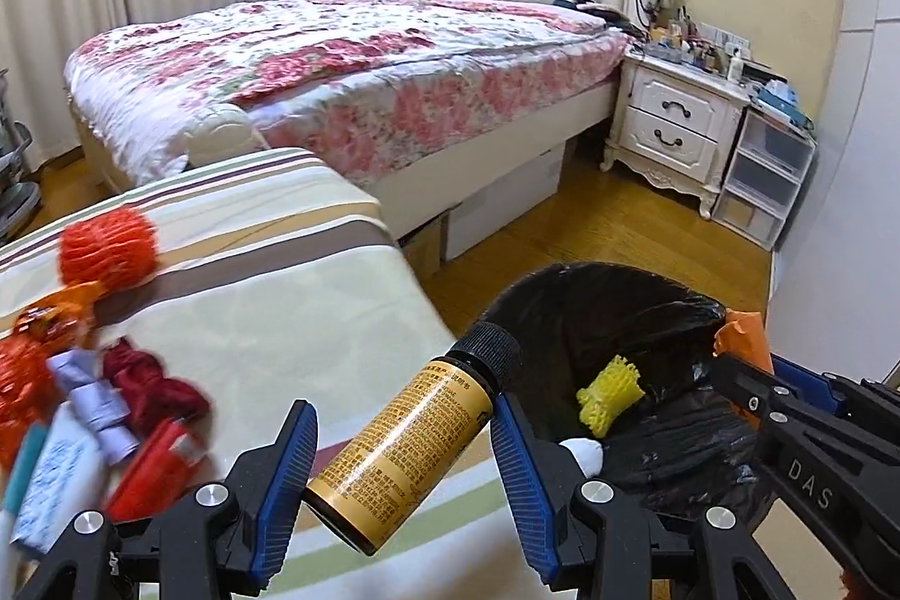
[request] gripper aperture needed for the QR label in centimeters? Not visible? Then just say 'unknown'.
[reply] unknown
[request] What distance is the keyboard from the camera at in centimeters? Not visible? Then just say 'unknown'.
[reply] unknown
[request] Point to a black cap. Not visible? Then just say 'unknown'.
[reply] <486, 349>
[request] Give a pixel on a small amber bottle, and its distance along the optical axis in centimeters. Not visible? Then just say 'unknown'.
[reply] <400, 457>, 9.5 cm
